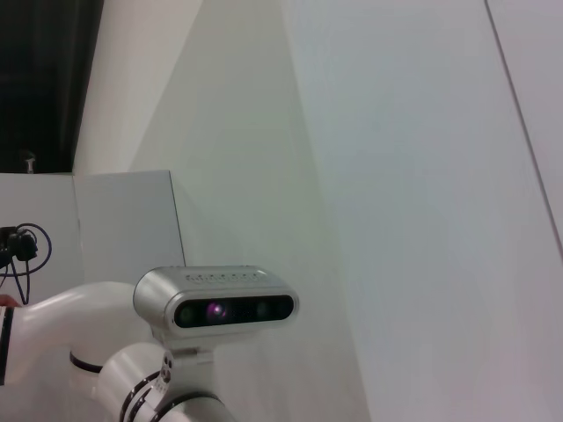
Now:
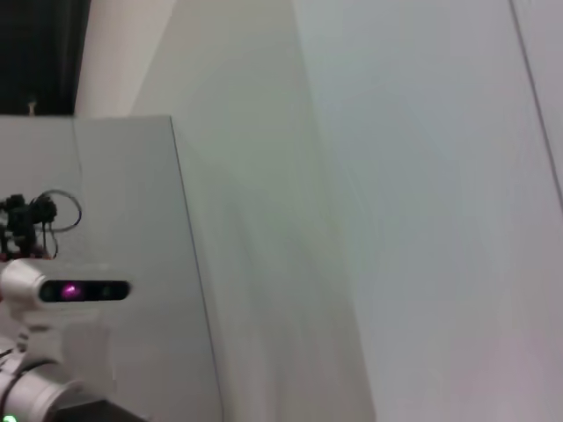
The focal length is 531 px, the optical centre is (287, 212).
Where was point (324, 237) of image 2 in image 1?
[323, 289]
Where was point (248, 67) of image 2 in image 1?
[247, 123]
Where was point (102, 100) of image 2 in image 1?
[101, 157]
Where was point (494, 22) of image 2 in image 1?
[485, 80]
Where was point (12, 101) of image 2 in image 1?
[11, 158]
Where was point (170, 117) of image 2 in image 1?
[169, 172]
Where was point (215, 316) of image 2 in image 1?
[212, 372]
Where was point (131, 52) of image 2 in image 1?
[131, 110]
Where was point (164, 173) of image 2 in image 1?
[162, 227]
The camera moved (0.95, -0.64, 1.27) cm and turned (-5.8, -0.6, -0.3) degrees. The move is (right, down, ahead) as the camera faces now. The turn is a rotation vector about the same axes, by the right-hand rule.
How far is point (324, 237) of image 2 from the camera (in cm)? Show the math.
In image 1: (323, 289)
Lens distortion: small
Without the rotation = (323, 289) rotated by (5.8, 0.6, 0.3) degrees = (328, 235)
Parallax in x = 328 - 324 = 4 px, too small to triangulate
Depth by eye ≈ 112.8 cm
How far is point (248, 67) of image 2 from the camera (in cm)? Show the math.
In image 1: (247, 123)
Lens distortion: small
Without the rotation = (247, 123) rotated by (5.8, 0.6, 0.3) degrees = (252, 66)
Parallax in x = 252 - 248 = 4 px, too small to triangulate
Depth by eye ≈ 144.5 cm
